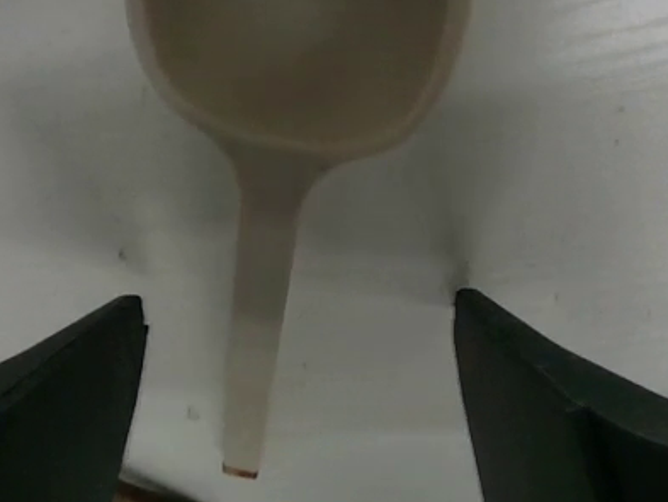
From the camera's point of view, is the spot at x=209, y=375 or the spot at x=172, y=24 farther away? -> spot at x=209, y=375
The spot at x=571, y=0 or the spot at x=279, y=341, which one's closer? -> spot at x=571, y=0
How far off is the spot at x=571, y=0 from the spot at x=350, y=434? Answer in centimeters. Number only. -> 13.1
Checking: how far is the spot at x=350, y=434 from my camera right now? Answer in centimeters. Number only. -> 19.3
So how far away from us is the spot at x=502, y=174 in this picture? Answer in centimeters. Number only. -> 13.0
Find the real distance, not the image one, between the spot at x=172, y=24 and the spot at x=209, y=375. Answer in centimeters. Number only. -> 9.9
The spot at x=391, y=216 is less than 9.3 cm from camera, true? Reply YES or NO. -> NO
